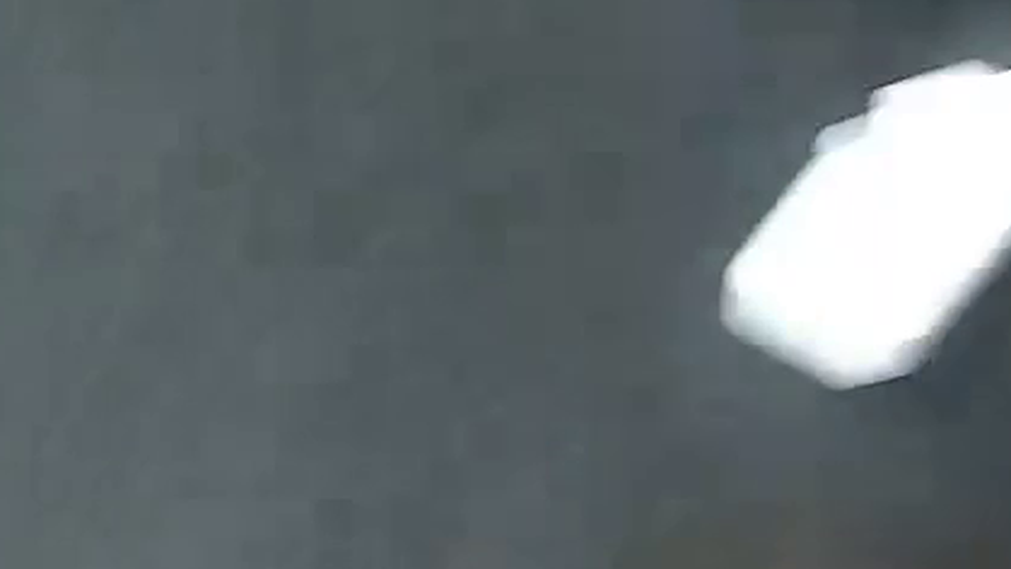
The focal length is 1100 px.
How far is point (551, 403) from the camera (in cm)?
21.8
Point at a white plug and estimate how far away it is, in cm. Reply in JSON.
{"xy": [918, 194], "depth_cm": 19.5}
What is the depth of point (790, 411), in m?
0.206
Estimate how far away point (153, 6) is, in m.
0.280
